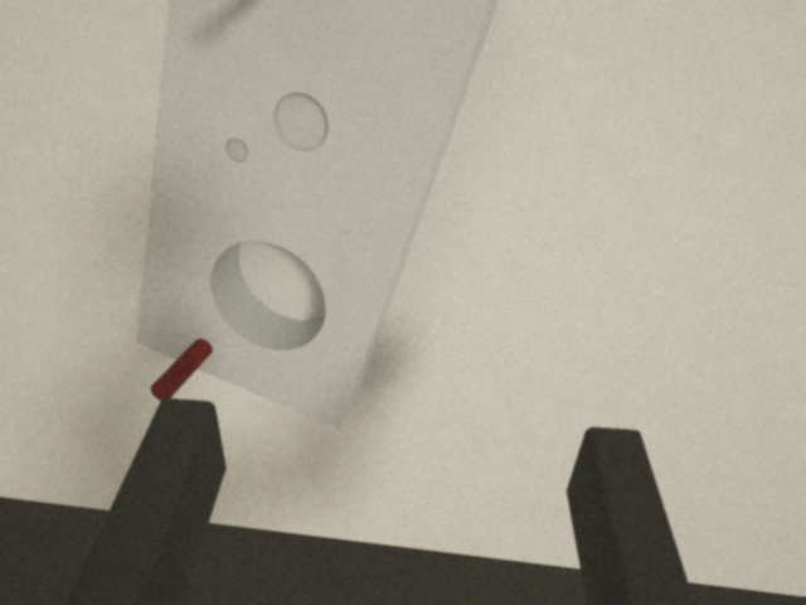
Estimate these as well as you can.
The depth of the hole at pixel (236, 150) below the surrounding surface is 3 mm.
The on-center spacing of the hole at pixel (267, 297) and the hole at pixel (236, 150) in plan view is 55 mm.
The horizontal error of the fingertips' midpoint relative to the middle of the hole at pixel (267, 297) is 81 mm.
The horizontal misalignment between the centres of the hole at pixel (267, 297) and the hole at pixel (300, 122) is 68 mm.
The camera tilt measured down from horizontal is 58°.
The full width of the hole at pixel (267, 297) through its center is 46 mm.
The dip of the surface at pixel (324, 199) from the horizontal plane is 0°.
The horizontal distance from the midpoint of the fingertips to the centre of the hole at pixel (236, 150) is 84 mm.
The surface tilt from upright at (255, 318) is 0°.
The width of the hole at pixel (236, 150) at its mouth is 8 mm.
